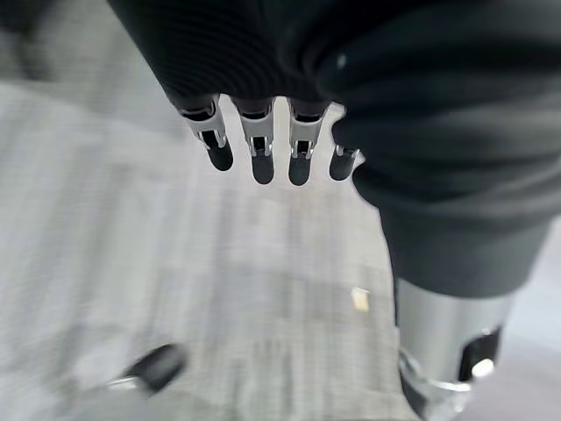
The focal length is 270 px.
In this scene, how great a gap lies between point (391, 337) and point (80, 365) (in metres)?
0.714

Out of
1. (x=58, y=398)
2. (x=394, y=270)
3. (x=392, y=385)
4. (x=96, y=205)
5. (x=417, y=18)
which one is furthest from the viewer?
(x=392, y=385)

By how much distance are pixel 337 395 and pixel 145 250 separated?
54.1 centimetres

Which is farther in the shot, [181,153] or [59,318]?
[181,153]

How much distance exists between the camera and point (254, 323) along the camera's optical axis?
0.617m

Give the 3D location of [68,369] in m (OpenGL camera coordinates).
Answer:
(-0.372, -0.243, -0.464)

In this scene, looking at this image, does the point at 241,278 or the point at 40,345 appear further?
the point at 241,278

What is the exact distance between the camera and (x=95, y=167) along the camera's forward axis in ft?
1.904

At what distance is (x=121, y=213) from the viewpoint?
574 millimetres

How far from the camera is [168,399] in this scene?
504 mm

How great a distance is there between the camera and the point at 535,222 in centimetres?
4.9

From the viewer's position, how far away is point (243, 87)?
0.071 metres

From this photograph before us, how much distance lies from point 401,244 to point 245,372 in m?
0.607

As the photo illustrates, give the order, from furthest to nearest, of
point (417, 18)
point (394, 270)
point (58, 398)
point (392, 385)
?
point (392, 385)
point (58, 398)
point (394, 270)
point (417, 18)

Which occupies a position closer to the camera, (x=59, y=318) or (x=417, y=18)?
(x=417, y=18)

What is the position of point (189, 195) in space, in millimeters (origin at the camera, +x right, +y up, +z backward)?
(-231, 75, -647)

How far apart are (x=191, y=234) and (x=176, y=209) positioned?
0.224 feet

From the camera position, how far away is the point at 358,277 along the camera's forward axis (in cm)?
78.5

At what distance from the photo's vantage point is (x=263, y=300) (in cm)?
64.2

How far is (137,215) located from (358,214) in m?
0.620

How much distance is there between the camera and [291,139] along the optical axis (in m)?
0.157

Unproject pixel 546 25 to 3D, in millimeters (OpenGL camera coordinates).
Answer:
(34, 27, -35)

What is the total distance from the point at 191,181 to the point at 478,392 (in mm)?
849
